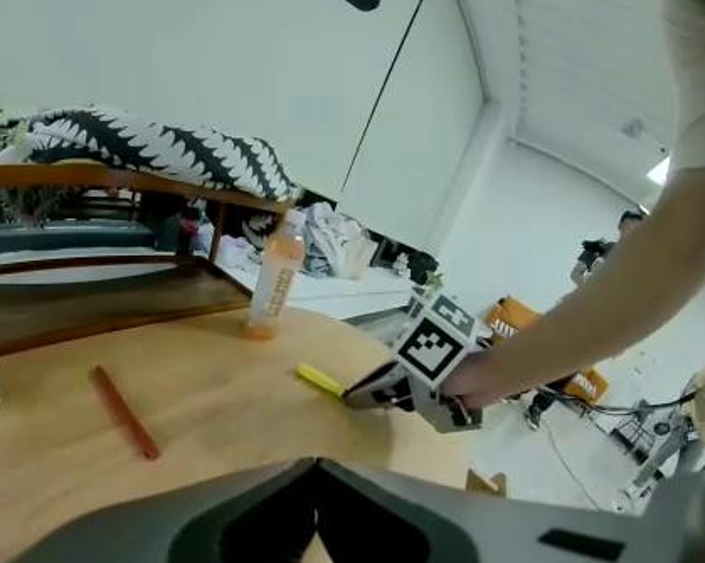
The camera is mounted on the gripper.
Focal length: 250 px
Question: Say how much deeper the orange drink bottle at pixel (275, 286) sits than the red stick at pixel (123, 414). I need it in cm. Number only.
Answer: 22.4

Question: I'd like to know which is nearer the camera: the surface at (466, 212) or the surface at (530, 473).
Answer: surface at (530, 473)

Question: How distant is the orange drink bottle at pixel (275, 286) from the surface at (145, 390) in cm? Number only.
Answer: 24.0

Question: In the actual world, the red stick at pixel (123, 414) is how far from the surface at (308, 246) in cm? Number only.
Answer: 109.5

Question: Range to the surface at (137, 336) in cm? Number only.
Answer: 28.7

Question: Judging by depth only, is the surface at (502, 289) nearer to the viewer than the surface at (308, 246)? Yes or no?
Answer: No

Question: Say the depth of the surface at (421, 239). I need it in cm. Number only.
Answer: 287.3

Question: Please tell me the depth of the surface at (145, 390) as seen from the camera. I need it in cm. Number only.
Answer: 21.6

